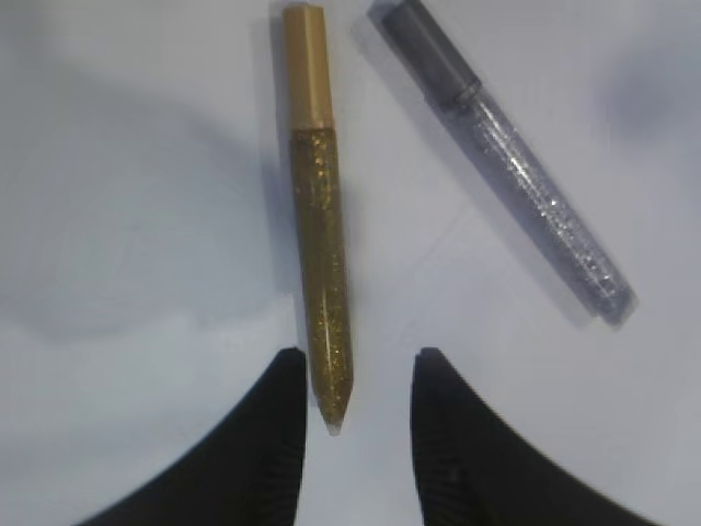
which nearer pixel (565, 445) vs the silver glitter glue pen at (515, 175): the silver glitter glue pen at (515, 175)
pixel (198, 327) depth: 0.17 m
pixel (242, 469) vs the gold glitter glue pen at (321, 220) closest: pixel (242, 469)
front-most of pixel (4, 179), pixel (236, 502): pixel (236, 502)
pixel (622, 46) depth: 0.17 m
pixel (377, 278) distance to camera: 0.18 m
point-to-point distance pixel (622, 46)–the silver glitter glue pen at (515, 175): 0.05 m
